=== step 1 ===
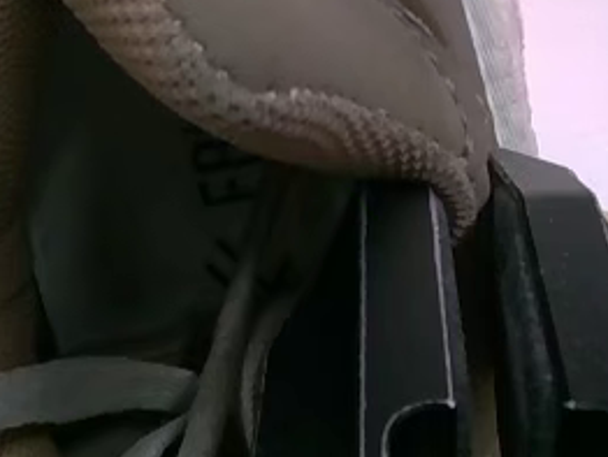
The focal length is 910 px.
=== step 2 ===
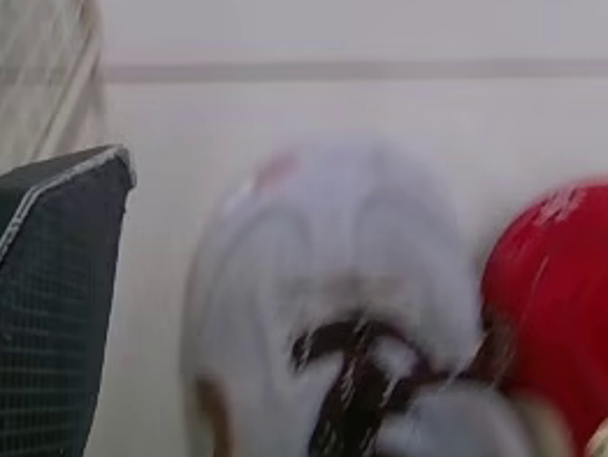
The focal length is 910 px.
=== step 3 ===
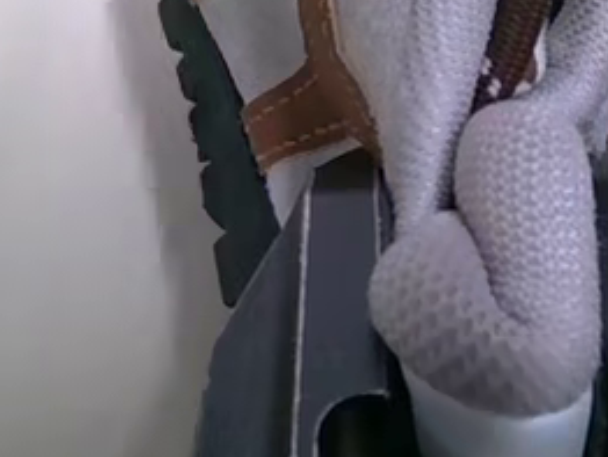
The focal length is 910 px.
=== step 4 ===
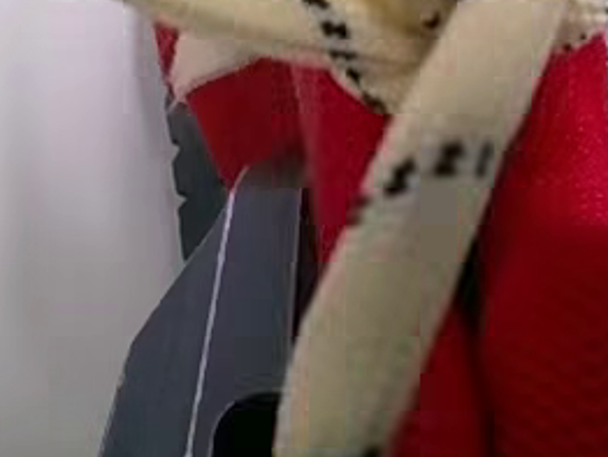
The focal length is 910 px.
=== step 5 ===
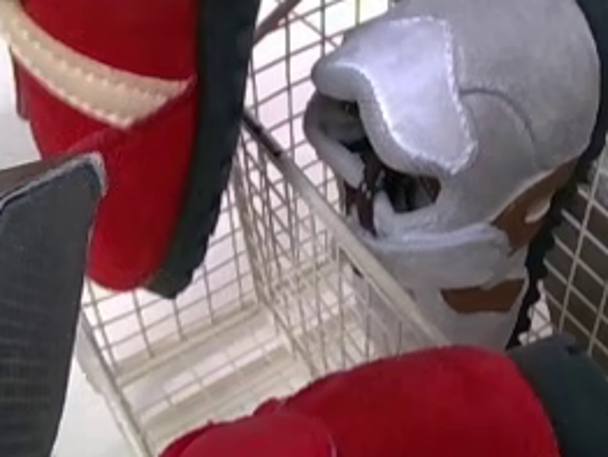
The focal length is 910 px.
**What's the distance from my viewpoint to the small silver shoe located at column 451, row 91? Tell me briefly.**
Depth: 18.4 cm.

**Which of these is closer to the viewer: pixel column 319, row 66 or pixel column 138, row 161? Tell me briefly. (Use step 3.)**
Closer: pixel column 319, row 66

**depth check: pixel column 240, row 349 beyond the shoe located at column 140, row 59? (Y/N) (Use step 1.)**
Y

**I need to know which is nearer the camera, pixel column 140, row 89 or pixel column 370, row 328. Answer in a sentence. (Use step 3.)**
Pixel column 370, row 328 is in front.

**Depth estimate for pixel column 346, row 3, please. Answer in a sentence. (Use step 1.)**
Its depth is about 7.7 cm.

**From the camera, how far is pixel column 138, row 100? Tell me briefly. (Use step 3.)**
17.1 cm or so.

